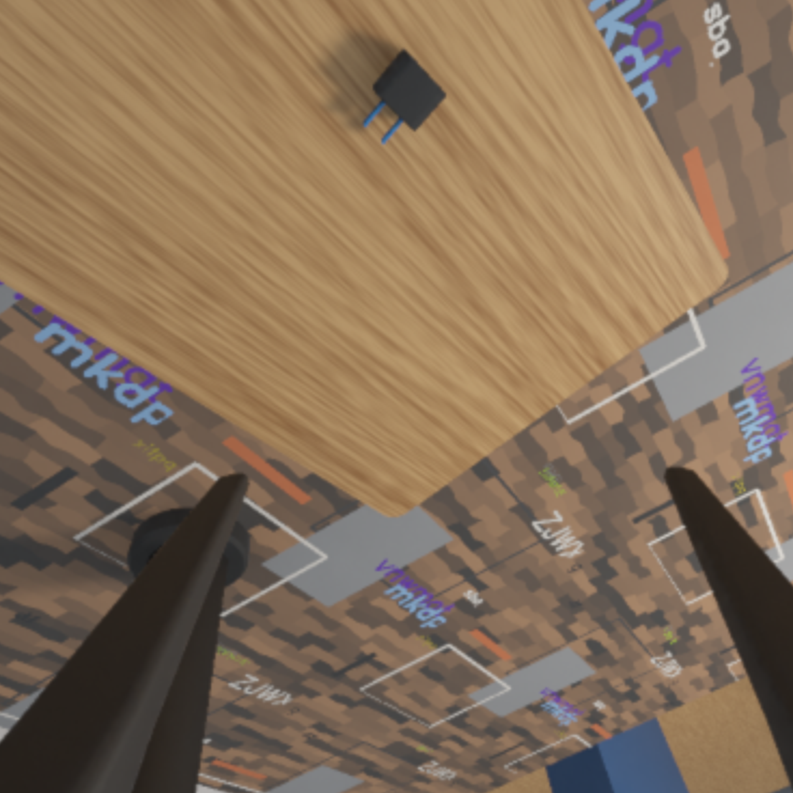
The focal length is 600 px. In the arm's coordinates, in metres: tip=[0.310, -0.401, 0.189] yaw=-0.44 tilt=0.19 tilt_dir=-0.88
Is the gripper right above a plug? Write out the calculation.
Plug: at (406, 93)
Where the gripper would land: (373, 150)
Offset right in the picture ≈ 0.018 m
Offset up in the picture ≈ 0.032 m
Picture right, in the arm's axes = (cos(yaw), sin(yaw)) = (cos(-0.44), sin(-0.44)) = (0.905, -0.426)
Picture up, in the arm's axes = (-sin(yaw), cos(yaw)) = (0.426, 0.905)
Move = offset right × picture right + offset up × picture up = 0.018 × (0.905, -0.426) + 0.032 × (0.426, 0.905) = (0.030, 0.021) m
Target = tip + move = (0.310, -0.401) + (0.030, 0.021) = (0.340, -0.380) m
Length of the move = √(0.030² + 0.021²) = 0.037 m
Lined up (within 0.02 m)? 0.037 ≥ 0.02, so no
